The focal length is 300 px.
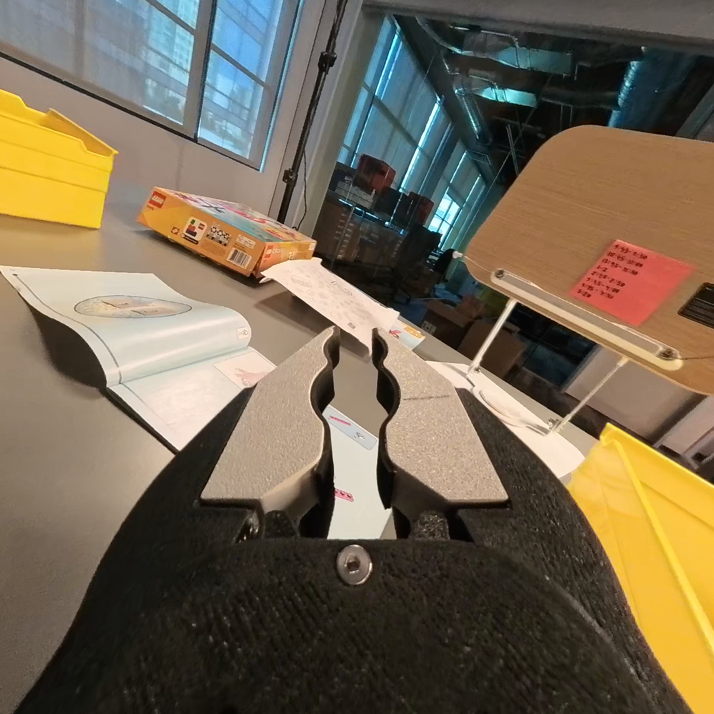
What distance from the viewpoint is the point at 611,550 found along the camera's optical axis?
0.16m

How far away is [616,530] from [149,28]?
11.586 ft

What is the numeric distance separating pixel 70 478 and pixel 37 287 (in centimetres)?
20.7

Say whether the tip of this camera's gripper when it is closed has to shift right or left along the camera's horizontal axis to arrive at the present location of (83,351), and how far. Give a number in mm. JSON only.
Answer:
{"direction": "left", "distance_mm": 198}

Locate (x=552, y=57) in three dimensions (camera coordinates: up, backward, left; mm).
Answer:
(2763, -2760, -1801)

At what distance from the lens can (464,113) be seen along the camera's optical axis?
456.5cm

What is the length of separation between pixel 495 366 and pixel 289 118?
328.9cm

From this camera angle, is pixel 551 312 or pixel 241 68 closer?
pixel 551 312

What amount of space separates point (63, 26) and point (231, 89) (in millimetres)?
1154

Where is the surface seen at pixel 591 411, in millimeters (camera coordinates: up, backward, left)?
(-606, -3334, -2614)

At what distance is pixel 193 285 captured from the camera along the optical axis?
15.06 inches

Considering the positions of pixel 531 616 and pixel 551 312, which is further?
pixel 551 312

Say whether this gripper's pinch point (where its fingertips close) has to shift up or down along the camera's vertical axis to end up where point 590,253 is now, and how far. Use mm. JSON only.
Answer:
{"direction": "up", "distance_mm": 113}

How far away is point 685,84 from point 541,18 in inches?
65.97

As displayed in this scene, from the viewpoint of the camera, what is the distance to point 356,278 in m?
4.07

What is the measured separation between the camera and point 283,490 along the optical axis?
2.60 inches

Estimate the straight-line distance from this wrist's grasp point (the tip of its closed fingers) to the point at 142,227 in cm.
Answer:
51.1

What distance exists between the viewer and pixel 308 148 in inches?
123.50

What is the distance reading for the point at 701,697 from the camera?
8.9 cm

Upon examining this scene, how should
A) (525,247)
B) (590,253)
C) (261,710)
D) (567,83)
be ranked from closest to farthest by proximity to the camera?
(261,710), (590,253), (525,247), (567,83)

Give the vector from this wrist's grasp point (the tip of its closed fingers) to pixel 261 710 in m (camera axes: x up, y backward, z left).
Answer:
(-0.057, 0.116, 0.011)

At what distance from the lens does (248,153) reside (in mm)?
3115

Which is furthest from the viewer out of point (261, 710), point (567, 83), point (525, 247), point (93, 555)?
point (567, 83)

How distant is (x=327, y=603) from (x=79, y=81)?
3.30m

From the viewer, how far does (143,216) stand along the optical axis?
45.2 cm

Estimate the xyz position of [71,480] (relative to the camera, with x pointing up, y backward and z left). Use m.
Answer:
(-0.061, -0.147, 0.140)

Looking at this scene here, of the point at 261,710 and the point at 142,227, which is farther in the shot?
the point at 142,227
